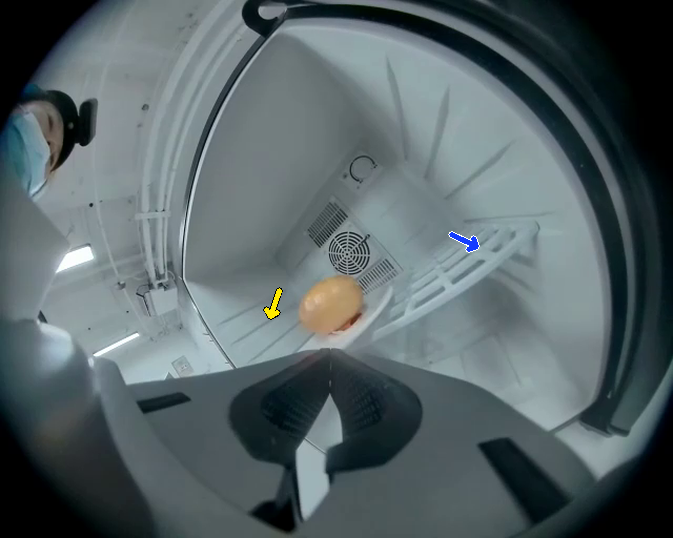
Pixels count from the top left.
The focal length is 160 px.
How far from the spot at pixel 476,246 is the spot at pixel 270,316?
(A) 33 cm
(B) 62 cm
A
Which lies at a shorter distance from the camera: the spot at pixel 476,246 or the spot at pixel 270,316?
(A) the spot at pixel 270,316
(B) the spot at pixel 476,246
B
